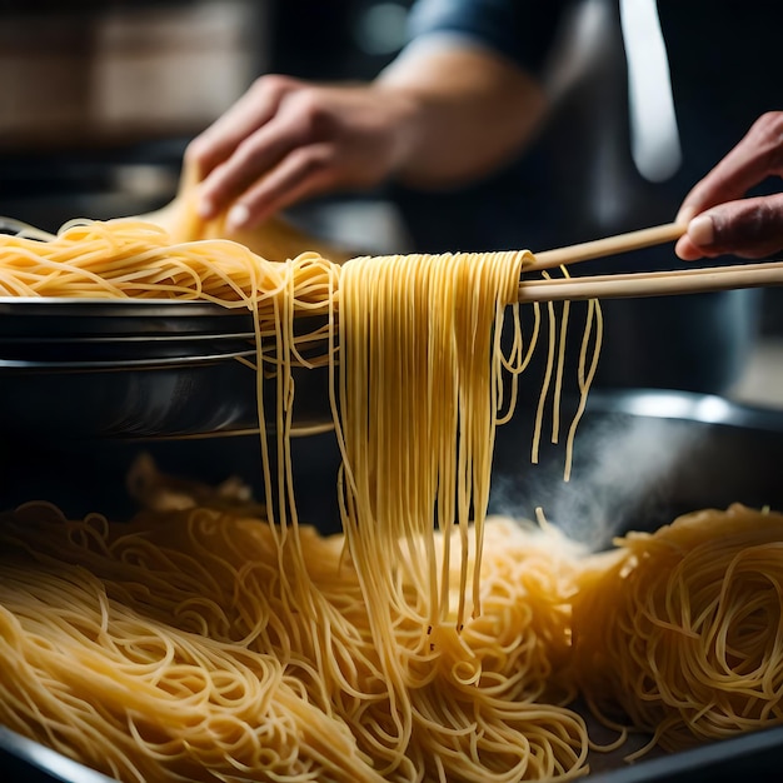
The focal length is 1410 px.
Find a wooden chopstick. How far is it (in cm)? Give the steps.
Location: (608, 245)
Edge pixels: (525, 267), (687, 227)
Size in pixels = sqrt((687 - 525)^2 + (267 - 227)^2) = 167 px
Real size: about 13.0 cm
Depth = focal length * real size / size in pixels = 1410 * 13.0 / 167 = 109.8 cm
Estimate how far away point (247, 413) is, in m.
1.132
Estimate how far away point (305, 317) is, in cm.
111.4
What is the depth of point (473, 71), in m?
1.642
